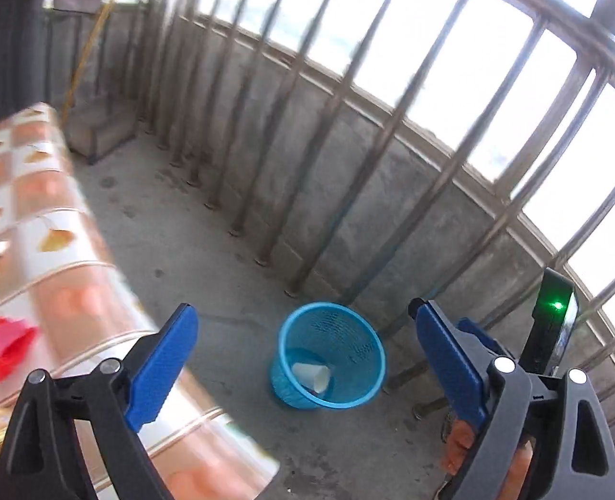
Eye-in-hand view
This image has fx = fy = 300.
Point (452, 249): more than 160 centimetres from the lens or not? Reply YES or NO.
NO

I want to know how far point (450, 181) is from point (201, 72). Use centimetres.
Looks like 98.8 centimetres.

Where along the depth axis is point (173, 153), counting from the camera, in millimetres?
Estimated at 1175 millimetres.

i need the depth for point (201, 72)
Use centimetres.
That's 95.3 centimetres.

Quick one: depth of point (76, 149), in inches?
It's roughly 36.7 inches from the lens.

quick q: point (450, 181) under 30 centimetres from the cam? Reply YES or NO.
NO

